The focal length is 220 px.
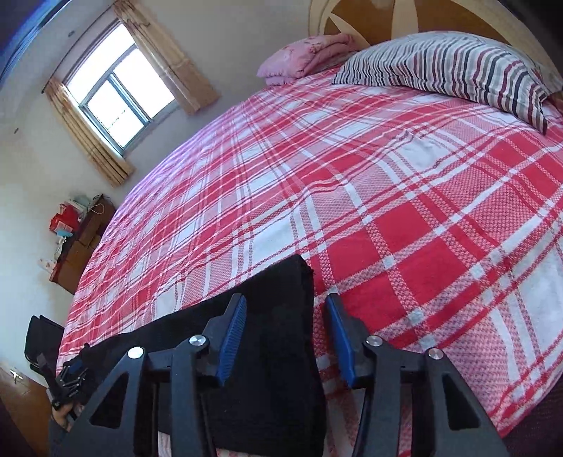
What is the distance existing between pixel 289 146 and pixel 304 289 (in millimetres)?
307

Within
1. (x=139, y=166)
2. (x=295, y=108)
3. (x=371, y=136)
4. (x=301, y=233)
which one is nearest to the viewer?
(x=301, y=233)

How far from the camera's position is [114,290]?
412 mm

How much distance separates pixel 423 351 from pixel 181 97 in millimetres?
2308

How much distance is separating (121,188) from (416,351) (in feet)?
9.625

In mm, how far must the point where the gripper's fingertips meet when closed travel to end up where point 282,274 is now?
19

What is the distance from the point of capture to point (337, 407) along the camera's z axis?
0.081 m

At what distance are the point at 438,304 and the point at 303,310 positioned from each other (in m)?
0.075

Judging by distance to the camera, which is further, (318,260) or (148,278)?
(148,278)

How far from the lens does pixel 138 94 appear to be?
1.483 metres

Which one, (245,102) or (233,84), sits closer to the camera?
(245,102)

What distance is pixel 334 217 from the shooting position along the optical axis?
16.1cm

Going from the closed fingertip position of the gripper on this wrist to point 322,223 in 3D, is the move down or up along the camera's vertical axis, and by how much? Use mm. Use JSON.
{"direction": "up", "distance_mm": 51}

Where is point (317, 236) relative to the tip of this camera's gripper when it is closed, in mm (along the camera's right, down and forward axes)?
(24, -41, 30)

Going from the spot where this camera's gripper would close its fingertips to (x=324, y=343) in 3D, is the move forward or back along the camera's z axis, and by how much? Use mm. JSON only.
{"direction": "back", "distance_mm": 20}

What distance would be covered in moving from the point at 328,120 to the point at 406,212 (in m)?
0.314

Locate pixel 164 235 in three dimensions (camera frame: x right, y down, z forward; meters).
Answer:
(-0.254, -0.014, 0.409)

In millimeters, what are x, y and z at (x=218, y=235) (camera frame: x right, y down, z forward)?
(-81, -8, 260)

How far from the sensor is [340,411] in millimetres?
79

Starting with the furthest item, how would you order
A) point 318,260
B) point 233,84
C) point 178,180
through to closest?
1. point 233,84
2. point 178,180
3. point 318,260

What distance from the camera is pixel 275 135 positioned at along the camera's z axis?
435 mm

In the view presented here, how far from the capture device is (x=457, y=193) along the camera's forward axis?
10.4cm

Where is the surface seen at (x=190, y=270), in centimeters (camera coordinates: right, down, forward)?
(-10.8, 3.3, 23.2)

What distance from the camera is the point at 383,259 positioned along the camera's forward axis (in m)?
0.112

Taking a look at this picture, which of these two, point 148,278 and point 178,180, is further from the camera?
point 178,180

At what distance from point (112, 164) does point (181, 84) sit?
118.7 centimetres

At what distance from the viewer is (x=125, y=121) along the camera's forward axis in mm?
1639
